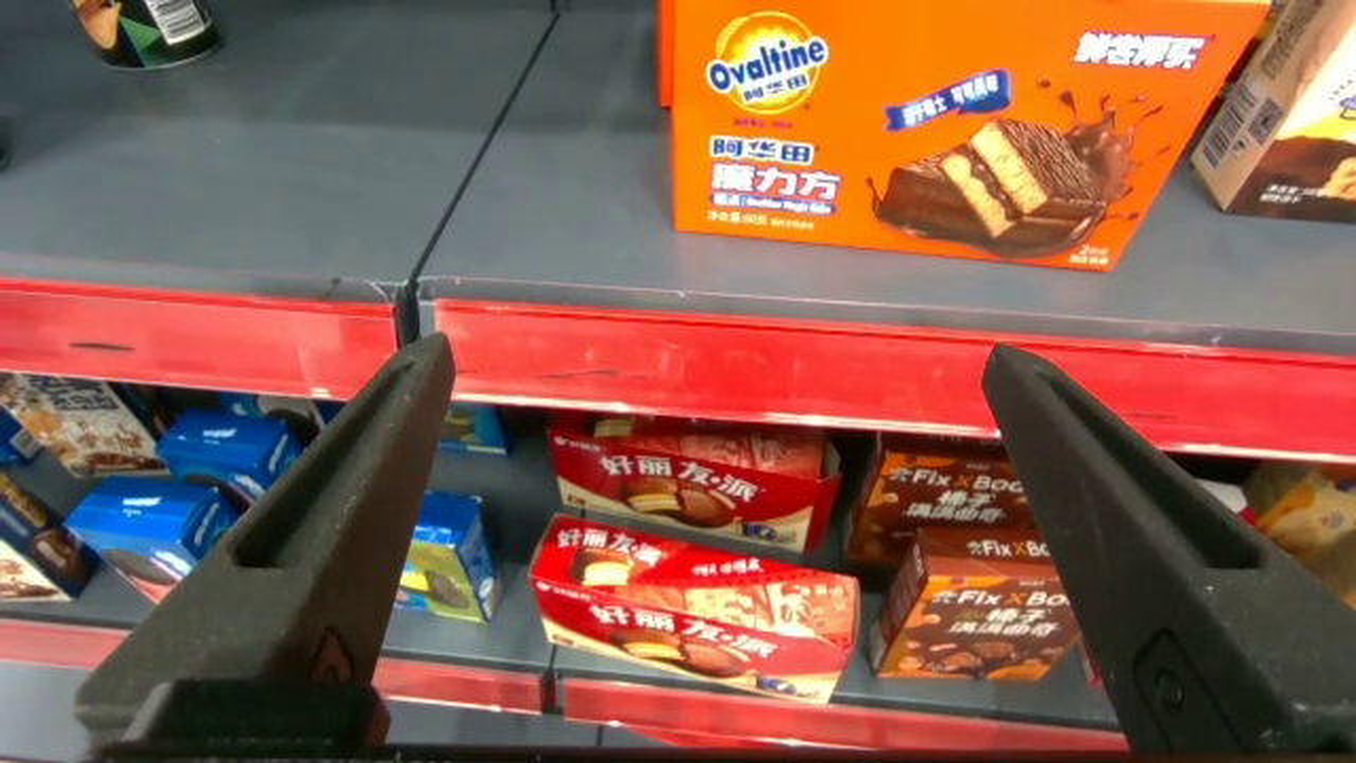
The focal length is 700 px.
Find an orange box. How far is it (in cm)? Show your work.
Pixel: (956, 117)
Opposite edges: (670, 135), (1191, 135)
Size in the image = 1191 - 670 = 521 px
True size ≈ 16.9 cm
Distance = focal length × true size / size in the image = 700 × 16.9 / 521 = 22.7 cm
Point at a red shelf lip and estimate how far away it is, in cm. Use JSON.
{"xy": [850, 363], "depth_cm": 25.2}
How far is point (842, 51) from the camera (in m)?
0.219
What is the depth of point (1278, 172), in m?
0.272
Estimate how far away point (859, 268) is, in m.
0.265
